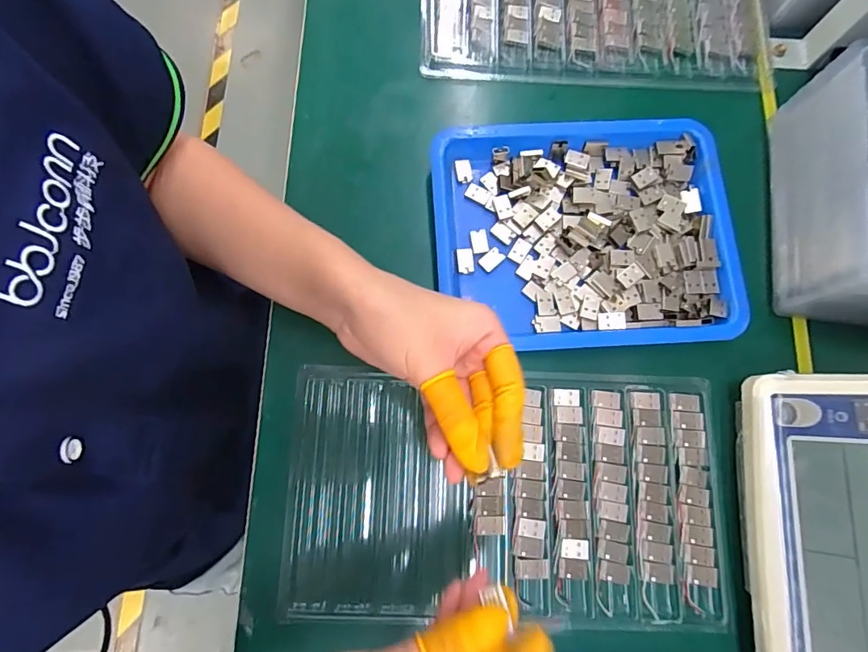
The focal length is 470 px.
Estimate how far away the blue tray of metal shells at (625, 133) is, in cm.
34.6
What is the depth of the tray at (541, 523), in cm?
31.6
